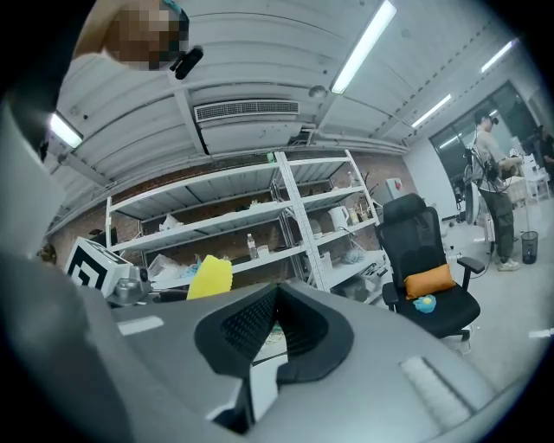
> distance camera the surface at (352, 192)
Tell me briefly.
I'd estimate 1.40 m.
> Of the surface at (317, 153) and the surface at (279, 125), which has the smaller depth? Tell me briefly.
The nearer one is the surface at (279, 125).
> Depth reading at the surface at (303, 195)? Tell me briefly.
Depth: 1.95 m.
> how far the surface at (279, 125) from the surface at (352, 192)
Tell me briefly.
Approximately 1.28 m.
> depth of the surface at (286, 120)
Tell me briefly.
Depth: 1.53 m.
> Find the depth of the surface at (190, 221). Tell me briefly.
Somewhere near 1.53 m.
